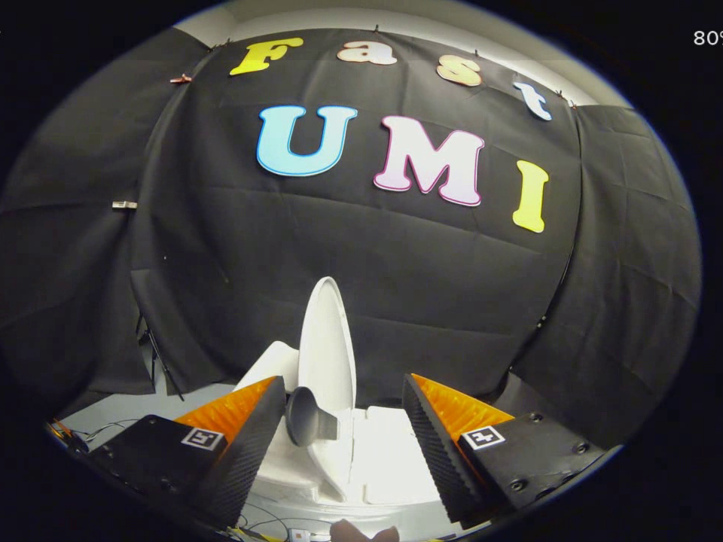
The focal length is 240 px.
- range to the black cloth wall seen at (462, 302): 32.9 in
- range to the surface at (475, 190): 28.7 in
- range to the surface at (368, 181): 28.8 in
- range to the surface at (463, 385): 38.9 in
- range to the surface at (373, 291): 32.7 in
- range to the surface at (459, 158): 27.7 in
